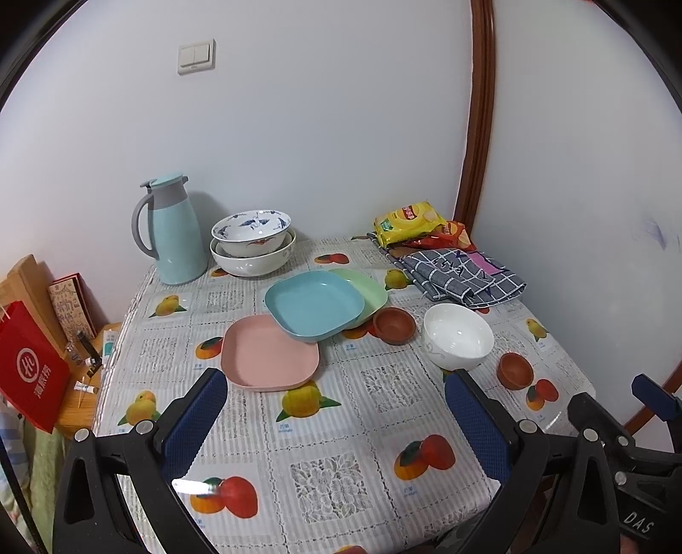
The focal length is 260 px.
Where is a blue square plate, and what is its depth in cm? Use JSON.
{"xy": [311, 304], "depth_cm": 42.7}
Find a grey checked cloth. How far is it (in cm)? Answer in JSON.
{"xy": [446, 274], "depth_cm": 49.2}
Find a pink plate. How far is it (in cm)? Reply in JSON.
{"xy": [261, 358], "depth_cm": 37.4}
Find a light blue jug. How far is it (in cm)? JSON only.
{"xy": [181, 256], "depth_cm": 49.0}
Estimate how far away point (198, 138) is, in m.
0.469
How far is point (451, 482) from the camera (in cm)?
23.5
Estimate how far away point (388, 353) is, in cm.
40.3
